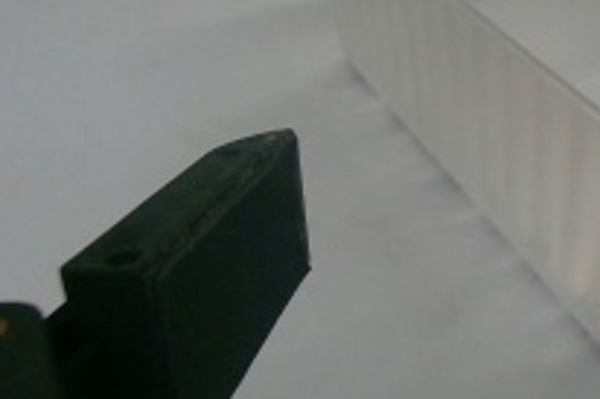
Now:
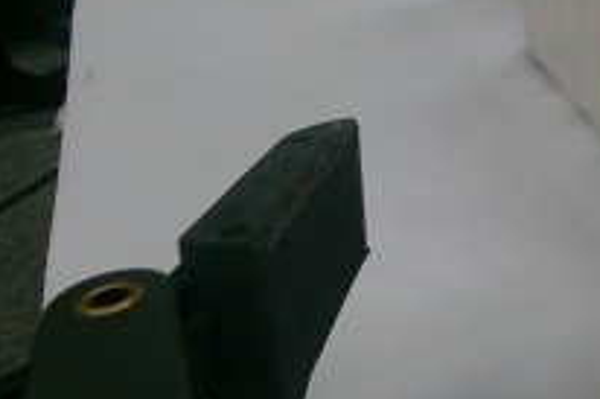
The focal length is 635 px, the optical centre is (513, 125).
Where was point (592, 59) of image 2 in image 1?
[397, 68]
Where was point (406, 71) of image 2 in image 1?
[221, 90]
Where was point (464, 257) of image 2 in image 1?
hidden
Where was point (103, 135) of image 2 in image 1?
out of view
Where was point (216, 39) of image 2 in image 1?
[12, 70]
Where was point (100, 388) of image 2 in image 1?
on the gripper
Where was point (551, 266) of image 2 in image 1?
[356, 276]
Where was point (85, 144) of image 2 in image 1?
out of view
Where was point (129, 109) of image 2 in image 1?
out of view
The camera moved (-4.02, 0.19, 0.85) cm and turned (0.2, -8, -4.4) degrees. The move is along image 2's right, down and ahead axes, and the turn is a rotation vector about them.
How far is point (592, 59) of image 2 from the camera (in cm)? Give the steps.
In image 1: (397, 68)
Lens distortion: small
Without the rotation = (397, 68) rotated by (-0.2, 8, 4.4) degrees = (491, 66)
Shift in x = 491 − 592 = -101 px
Pixels from centre = 491 − 513 = -22 px
Depth = (focal length × move right − pixels from centre × move ahead) / shift = (635 × (-4.02) − (-22) × 0.85) / (-101) = (-2552.7 − (-18.7)) / (-101) = -2534 / (-101) = 25.1 cm
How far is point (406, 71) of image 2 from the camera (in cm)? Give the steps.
In image 1: (221, 90)
Lens distortion: small
Without the rotation = (221, 90) rotated by (-0.2, 8, 4.4) degrees = (326, 76)
Shift in x = 326 − 406 = -80 px
Pixels from centre = 326 − 513 = -187 px
Depth = (focal length × move right − pixels from centre × move ahead) / shift = (635 × (-4.02) − (-187) × 0.85) / (-80) = (-2552.7 − (-158.95)) / (-80) = -2393.75 / (-80) = 29.9 cm
